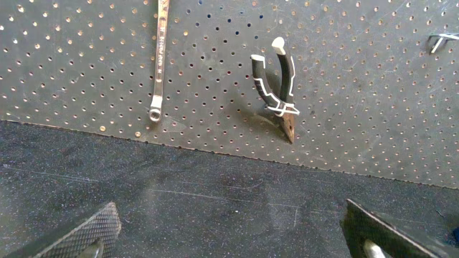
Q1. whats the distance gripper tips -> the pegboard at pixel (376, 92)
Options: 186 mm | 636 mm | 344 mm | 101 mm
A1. 344 mm

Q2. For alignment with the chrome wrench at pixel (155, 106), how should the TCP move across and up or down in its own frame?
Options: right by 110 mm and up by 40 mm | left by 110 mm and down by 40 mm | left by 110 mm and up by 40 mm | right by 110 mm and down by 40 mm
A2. left by 110 mm and down by 40 mm

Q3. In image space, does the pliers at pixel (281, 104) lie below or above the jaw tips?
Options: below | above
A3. above

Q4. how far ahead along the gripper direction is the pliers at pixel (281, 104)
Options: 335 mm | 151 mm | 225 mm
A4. 225 mm

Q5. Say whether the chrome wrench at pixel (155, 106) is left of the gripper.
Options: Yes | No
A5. Yes

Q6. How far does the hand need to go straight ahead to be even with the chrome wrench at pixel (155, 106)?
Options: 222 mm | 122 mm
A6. 222 mm

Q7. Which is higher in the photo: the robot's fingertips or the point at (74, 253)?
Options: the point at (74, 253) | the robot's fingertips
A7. the robot's fingertips

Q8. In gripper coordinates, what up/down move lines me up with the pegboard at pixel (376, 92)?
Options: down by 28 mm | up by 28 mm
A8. down by 28 mm

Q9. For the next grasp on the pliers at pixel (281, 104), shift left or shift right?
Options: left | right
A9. right

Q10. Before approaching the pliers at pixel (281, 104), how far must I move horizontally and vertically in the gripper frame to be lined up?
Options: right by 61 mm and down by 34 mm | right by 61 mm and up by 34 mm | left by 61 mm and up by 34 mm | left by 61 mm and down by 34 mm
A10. right by 61 mm and down by 34 mm

